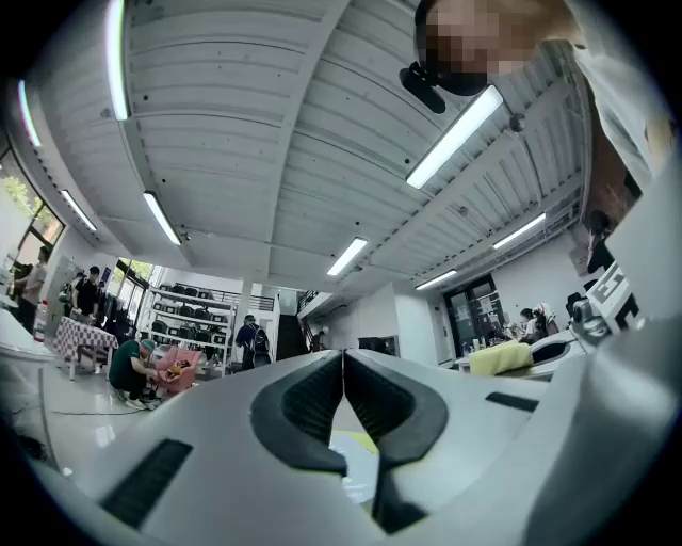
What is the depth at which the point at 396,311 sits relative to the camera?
401.5cm

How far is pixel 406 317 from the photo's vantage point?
4.081 meters

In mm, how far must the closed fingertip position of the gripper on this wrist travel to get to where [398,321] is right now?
4260

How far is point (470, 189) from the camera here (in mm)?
1798

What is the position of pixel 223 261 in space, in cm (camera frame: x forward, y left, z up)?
(324.8, 272.7, 22.9)

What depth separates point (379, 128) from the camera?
1241 millimetres

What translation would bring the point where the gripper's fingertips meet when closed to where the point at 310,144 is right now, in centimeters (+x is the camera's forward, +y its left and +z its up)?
(127.0, 31.9, 135.2)

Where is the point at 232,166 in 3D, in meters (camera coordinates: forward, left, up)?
(1.478, 1.264, 1.226)

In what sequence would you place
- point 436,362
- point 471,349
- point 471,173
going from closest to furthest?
point 471,173, point 471,349, point 436,362

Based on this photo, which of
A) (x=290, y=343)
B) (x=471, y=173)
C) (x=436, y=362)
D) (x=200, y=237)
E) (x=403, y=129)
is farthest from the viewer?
(x=290, y=343)

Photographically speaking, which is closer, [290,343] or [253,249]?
[253,249]

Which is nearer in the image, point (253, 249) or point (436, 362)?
point (253, 249)

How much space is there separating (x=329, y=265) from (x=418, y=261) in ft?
6.898

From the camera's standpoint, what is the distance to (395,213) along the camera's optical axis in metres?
2.297

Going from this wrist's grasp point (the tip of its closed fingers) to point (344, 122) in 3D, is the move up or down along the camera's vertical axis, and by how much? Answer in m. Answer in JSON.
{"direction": "up", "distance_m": 1.463}

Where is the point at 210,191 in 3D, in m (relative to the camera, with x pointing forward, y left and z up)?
(1.699, 1.772, 1.091)

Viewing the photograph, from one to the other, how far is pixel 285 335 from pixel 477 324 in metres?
7.039

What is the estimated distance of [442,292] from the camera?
5229 mm

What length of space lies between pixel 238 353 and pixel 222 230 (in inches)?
98.01

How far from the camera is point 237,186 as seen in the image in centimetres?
171.5

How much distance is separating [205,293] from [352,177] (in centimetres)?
350.7

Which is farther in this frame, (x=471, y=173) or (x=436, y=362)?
(x=436, y=362)

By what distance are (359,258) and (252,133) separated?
9.221 ft

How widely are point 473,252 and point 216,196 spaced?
16.309 ft

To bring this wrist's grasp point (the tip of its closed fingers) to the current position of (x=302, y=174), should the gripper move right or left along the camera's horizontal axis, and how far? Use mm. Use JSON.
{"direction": "left", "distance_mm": 463}

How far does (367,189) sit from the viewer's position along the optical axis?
191.1 cm

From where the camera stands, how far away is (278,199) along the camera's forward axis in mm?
1993
